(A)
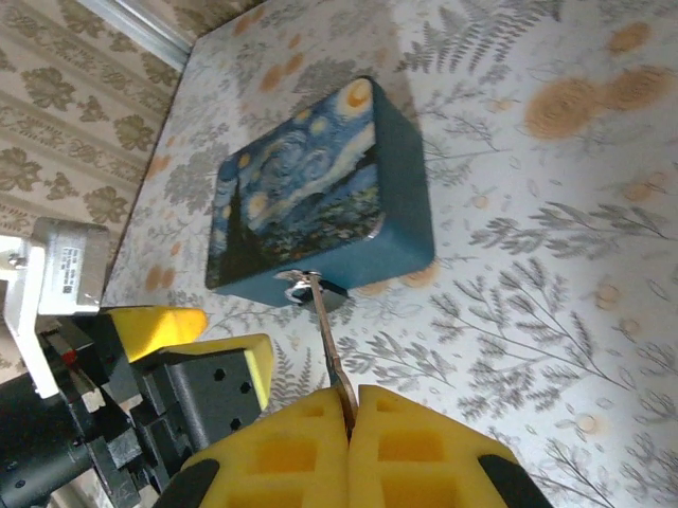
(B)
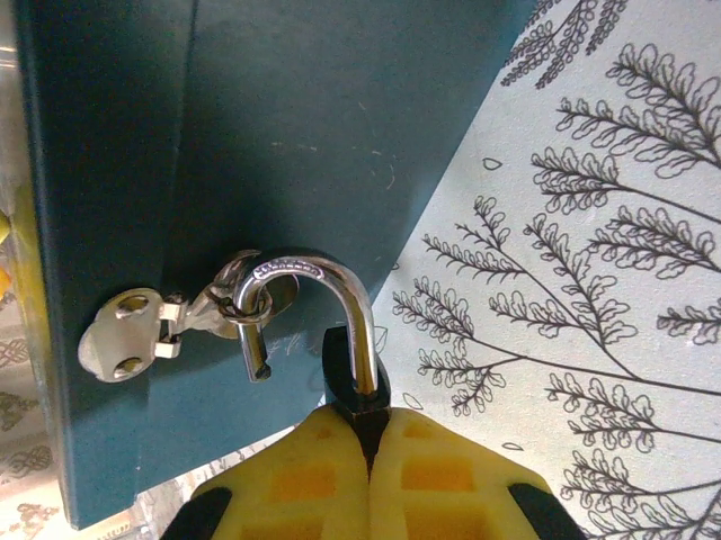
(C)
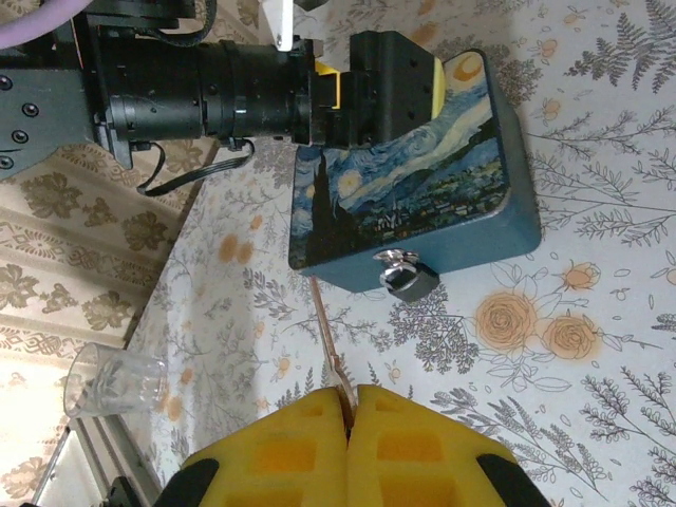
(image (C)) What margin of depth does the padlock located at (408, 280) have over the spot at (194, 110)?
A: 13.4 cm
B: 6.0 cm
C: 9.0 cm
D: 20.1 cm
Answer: B
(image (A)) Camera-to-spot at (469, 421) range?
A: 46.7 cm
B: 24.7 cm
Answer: B
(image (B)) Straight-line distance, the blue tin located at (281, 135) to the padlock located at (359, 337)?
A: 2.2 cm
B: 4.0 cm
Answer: B
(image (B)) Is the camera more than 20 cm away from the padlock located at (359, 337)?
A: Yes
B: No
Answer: B
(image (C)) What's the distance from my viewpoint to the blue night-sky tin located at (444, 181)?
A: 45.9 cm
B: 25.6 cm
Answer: B
